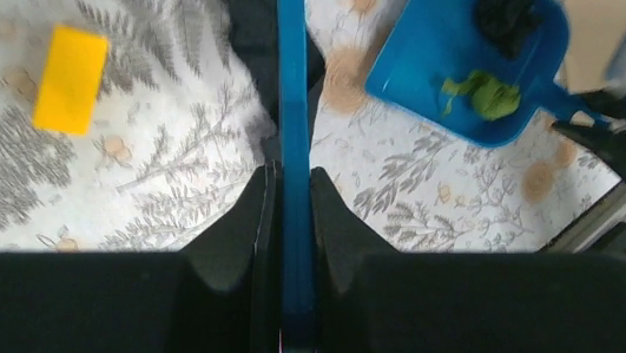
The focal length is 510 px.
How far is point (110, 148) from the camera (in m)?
0.280
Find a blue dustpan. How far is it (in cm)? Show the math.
Position in the image: (437, 48)
Edges: (407, 5), (581, 100)
Span in the image = sqrt((581 - 407)^2 + (100 - 5)^2) = 198 px
Physical span: about 14.4 cm
Distance = focal length * physical span / span in the image = 510 * 14.4 / 198 = 37.1 cm
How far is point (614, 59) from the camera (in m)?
0.233
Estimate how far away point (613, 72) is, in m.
0.230
